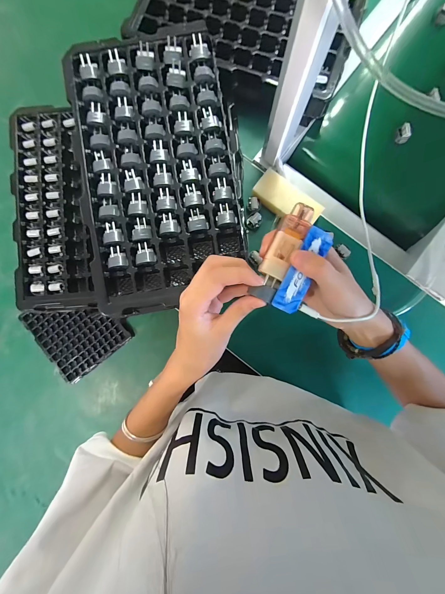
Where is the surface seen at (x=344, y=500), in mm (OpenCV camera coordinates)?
(98, 163, 197)

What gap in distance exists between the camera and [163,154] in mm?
321

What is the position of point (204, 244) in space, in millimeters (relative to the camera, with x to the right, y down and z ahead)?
(-26, -73, 340)

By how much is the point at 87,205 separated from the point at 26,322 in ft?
3.83

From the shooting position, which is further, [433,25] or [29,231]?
[433,25]

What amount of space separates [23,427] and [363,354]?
5.109 feet

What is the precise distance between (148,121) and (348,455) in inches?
18.43

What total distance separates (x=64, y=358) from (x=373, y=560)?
4.331ft

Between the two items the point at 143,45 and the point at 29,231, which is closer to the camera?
the point at 143,45

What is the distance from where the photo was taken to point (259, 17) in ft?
1.33

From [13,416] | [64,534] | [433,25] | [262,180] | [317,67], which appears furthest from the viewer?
[13,416]

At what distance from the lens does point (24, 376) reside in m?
1.16

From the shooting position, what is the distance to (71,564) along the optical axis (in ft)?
0.56

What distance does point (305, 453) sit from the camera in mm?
238

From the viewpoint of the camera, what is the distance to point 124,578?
15.7cm

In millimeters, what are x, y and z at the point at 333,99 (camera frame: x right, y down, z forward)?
(212, -376, 466)

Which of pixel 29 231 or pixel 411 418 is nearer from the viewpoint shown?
pixel 411 418

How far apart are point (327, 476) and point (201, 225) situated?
0.30 metres

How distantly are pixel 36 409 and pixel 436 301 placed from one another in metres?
1.58

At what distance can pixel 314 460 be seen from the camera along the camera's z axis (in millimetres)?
231

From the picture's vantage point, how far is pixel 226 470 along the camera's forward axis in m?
0.22

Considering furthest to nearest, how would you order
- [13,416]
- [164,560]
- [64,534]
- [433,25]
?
[13,416] → [433,25] → [64,534] → [164,560]

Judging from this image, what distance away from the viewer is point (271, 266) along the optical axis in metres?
0.22
